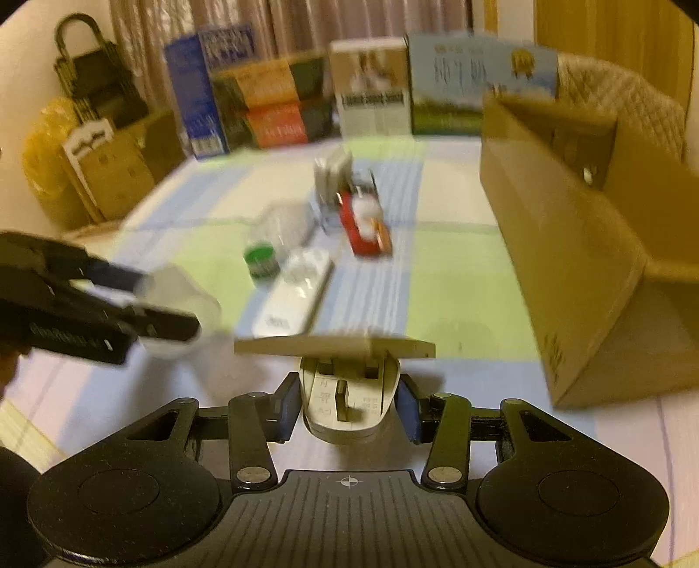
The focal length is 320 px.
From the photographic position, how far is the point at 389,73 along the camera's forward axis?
17.97 inches

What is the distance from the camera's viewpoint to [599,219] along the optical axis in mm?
123

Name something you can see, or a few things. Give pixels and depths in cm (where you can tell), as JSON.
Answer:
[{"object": "white plug adapter", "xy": [350, 399], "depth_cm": 13.2}, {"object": "flat gold square box", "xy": [336, 348]}]

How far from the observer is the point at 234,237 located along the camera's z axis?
0.382 metres

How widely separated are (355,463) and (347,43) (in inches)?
24.57

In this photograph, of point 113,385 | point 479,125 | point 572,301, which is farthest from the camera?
point 479,125

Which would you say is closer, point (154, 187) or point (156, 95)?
point (154, 187)

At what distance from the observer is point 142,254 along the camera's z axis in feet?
1.294

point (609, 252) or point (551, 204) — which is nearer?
point (609, 252)

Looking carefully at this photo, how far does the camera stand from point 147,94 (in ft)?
4.572

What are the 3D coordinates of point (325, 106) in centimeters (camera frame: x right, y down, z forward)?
(-3.8, -35.9, 52.4)

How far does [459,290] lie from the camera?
0.278 metres

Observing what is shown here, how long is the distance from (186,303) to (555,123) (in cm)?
45.5

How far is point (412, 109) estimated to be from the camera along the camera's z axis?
0.497 meters

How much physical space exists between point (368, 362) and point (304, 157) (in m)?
0.482

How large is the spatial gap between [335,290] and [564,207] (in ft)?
0.661

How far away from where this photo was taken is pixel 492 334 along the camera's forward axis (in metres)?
0.240

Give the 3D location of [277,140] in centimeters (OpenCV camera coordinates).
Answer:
(-13.1, -30.8, 55.9)
